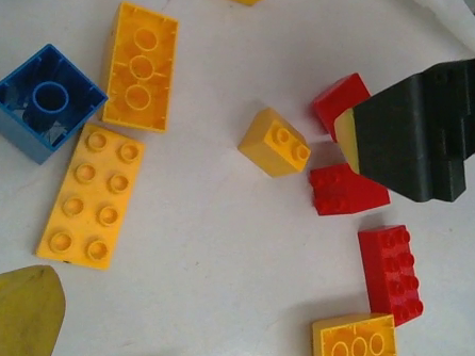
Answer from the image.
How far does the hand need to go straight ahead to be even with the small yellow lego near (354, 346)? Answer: 10.5 cm
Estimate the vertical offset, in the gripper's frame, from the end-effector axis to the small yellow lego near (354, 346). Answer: down 16.0 cm
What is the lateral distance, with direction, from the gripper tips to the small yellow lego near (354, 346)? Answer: right 5.4 cm
